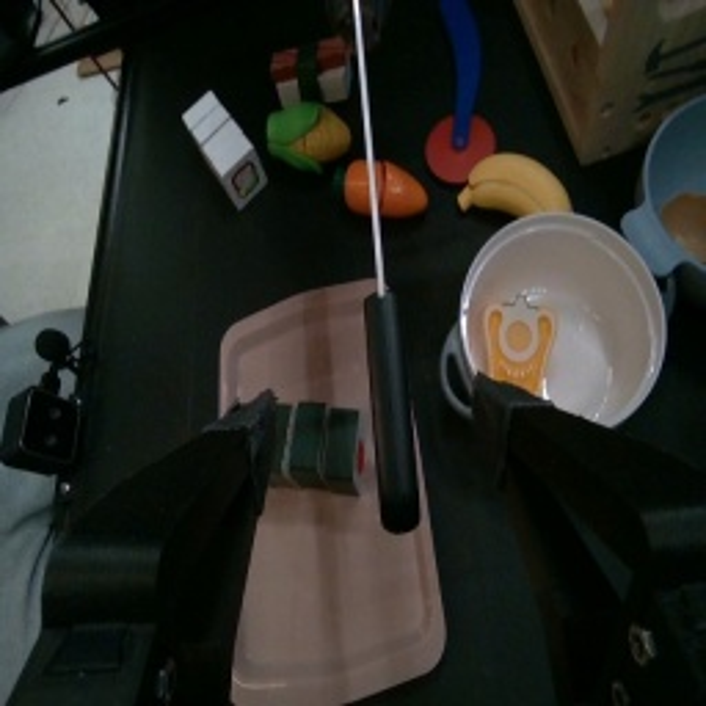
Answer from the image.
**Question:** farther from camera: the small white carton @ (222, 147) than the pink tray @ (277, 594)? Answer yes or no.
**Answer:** yes

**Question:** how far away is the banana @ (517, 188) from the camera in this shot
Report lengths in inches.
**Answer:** 13.4

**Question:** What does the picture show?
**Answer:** A robot gripper's view of a black table with toy food, a pink tray, a pot-like bowl and a black-handled utensil.

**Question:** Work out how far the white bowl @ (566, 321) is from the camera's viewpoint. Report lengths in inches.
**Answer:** 12.0

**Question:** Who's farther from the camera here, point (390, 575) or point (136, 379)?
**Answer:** point (136, 379)

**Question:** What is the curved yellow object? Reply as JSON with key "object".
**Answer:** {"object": "banana"}

